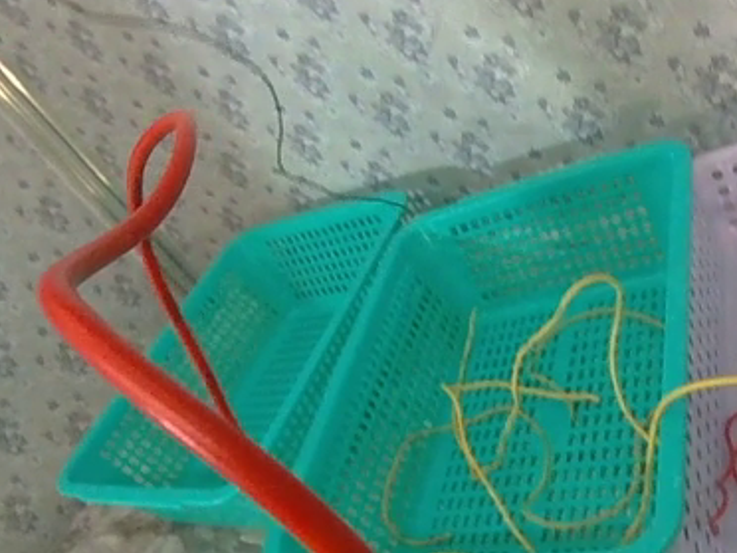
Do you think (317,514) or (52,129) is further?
(52,129)

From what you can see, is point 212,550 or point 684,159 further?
point 212,550

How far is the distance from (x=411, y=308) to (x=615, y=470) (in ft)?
0.746

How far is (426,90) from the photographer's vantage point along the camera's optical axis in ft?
2.343

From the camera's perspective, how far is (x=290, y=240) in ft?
2.807

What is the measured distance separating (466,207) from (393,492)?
0.246 metres

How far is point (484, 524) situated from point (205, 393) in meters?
0.384

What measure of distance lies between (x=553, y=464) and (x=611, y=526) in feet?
0.228

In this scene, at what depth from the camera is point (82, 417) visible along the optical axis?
939mm

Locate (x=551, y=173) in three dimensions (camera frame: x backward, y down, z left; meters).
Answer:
(-0.618, -0.083, -0.148)

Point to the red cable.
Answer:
(205, 403)

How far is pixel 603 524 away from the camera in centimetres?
47.2

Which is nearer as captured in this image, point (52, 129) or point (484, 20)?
point (484, 20)

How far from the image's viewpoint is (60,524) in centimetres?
89.7

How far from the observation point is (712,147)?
64.0cm

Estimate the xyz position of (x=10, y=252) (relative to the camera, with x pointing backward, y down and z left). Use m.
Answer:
(-0.904, -0.026, 0.406)

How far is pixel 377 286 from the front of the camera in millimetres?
641

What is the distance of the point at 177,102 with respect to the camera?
0.853 m
